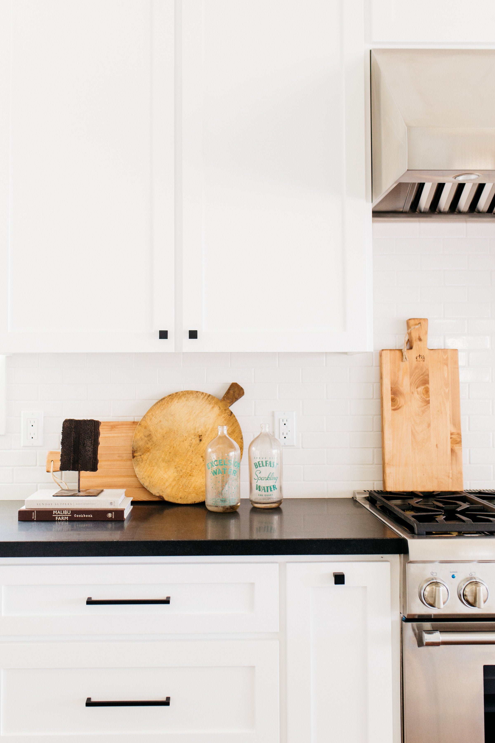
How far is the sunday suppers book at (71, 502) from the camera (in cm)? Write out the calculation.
Endpoints: (26, 499), (130, 498)
Physical span ≈ 32.3 cm
Apparent span = √((130 − 26)² + (499 − 498)²) = 104 px
Focal length ≈ 500 px
Distance from the camera = focal length × physical span ÷ apparent span = 500 × 32.3 ÷ 104 = 155.3 cm
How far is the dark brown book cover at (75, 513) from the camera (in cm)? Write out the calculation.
Endpoints: (18, 516), (129, 512)
Physical span ≈ 34.2 cm
Apparent span = √((129 − 18)² + (516 − 512)²) = 111 px
Distance from the camera = focal length × physical span ÷ apparent span = 500 × 34.2 ÷ 111 = 154.1 cm
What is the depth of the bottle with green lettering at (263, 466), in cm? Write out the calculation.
Endpoints: (265, 423), (266, 508)
Physical span ≈ 28.5 cm
Apparent span = √((266 − 265)² + (508 − 423)²) = 85 px
Distance from the camera = focal length × physical span ÷ apparent span = 500 × 28.5 ÷ 85 = 167.6 cm
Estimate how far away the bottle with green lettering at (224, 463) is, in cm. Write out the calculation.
Endpoints: (222, 425), (222, 512)
Physical span ≈ 28.6 cm
Apparent span = 512 − 425 = 87 px
Distance from the camera = focal length × physical span ÷ apparent span = 500 × 28.6 ÷ 87 = 164.4 cm
